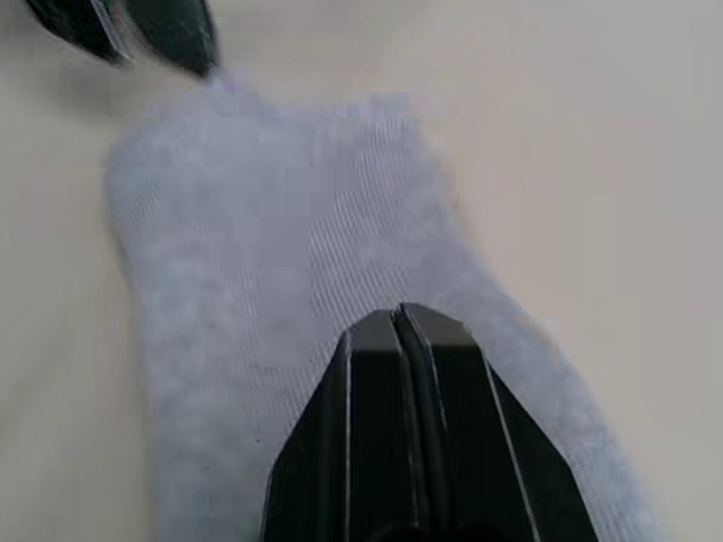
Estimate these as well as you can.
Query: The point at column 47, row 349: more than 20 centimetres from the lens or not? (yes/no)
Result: no
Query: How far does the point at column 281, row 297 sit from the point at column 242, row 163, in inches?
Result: About 1.7 inches, straight-line.
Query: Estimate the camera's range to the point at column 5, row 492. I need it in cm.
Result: That's 12.0 centimetres.
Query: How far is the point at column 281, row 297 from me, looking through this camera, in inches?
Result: I'd estimate 4.8 inches.
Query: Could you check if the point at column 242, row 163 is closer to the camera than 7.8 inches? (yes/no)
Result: yes
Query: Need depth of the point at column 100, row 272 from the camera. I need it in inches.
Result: Depth: 5.9 inches.
